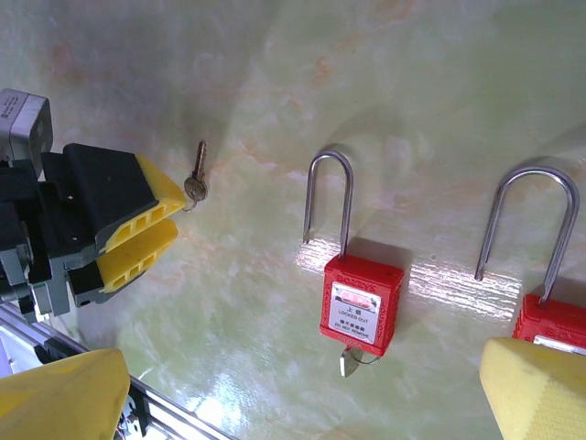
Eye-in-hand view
To line the gripper up with the small metal key located at (194, 185), it needs to move 7 cm left.
Along where the gripper points, the separation between its tips and the padlock located at (550, 323) is 5 cm.
The axial distance from the jaws to the small metal key located at (194, 185) is 17 cm.
